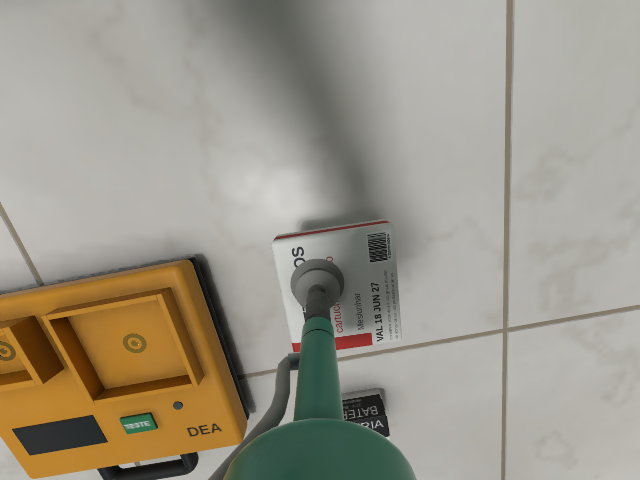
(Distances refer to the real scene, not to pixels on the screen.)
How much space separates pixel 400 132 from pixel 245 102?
175 mm

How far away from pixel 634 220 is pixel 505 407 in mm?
318

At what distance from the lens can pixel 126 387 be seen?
0.27 metres

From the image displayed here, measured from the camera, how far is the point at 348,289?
18.9cm

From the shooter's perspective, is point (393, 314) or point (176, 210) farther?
point (176, 210)

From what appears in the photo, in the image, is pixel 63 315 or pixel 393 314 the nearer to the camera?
pixel 393 314

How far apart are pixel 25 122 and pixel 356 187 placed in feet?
1.22

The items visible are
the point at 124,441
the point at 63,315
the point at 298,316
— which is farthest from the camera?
the point at 124,441

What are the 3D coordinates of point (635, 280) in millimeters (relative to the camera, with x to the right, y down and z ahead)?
(431, 55, 308)

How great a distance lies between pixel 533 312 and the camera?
31.7cm

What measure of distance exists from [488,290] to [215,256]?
36.6 centimetres

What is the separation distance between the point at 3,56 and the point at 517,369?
2.418 feet

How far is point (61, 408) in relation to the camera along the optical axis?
0.912 feet

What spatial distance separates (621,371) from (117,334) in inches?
27.62

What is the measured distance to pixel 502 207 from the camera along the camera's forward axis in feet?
0.92

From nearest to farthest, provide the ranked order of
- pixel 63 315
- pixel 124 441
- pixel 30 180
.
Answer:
pixel 63 315
pixel 30 180
pixel 124 441

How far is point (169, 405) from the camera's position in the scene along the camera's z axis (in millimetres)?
280

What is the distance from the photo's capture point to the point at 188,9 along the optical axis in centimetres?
22.5

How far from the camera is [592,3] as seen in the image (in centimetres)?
23.0

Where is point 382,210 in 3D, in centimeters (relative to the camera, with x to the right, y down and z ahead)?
(7.7, -3.6, 27.7)

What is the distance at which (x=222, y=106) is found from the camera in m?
0.25

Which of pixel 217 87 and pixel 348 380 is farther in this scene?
pixel 348 380

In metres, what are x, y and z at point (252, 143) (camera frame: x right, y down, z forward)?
(-0.076, -0.109, 0.256)
